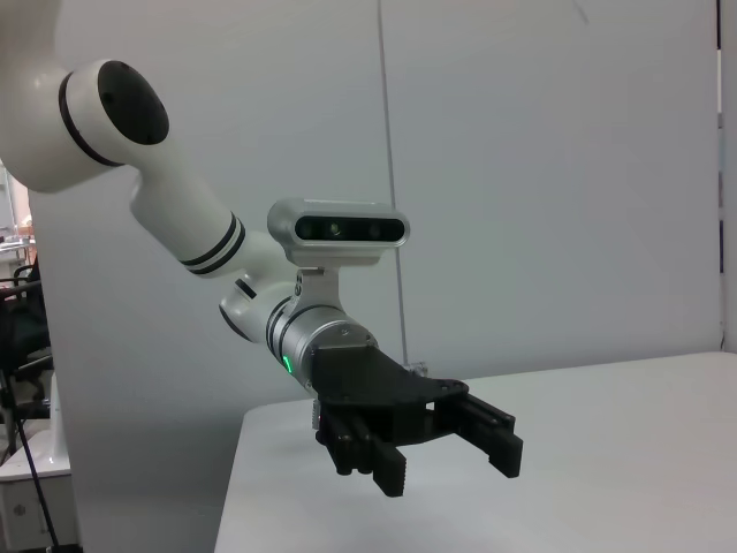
distance from pixel (469, 315) to pixel (205, 304), in centimeters? -> around 31.4 centimetres
Depth check: which is nearer the camera, pixel (500, 209) or pixel (5, 506)? -> pixel (500, 209)
What distance separates pixel (226, 46) from the camera, in centimeters? -> around 76.9 centimetres
